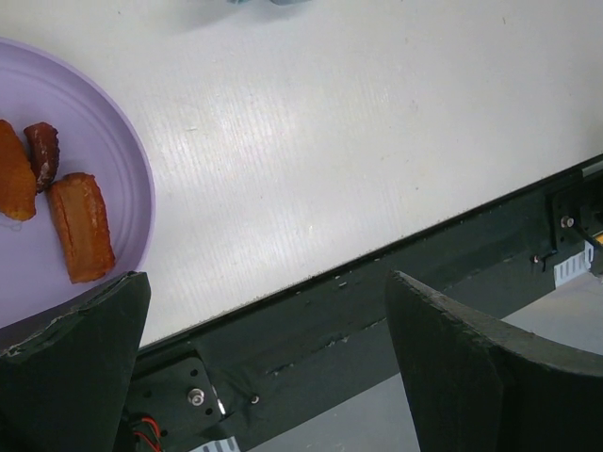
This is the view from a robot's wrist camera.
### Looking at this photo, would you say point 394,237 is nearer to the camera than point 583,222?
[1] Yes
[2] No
[1]

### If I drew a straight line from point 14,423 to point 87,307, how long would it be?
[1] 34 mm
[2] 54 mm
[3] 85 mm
[1]

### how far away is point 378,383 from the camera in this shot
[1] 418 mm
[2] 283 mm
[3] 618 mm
[1]

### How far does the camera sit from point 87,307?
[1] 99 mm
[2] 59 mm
[1]

